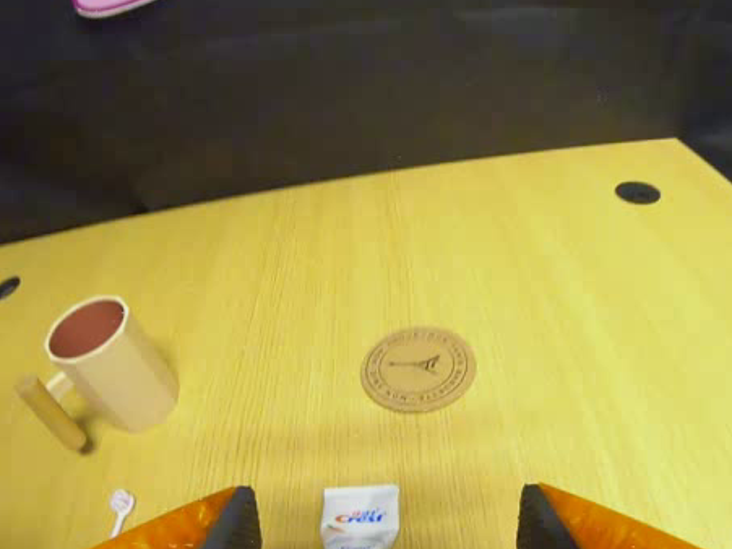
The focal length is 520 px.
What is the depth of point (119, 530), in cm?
31.8
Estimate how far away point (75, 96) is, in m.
0.515
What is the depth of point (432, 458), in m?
0.347
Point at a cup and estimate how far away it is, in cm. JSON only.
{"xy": [112, 371], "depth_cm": 36.5}
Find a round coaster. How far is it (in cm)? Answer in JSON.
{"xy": [416, 366], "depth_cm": 41.9}
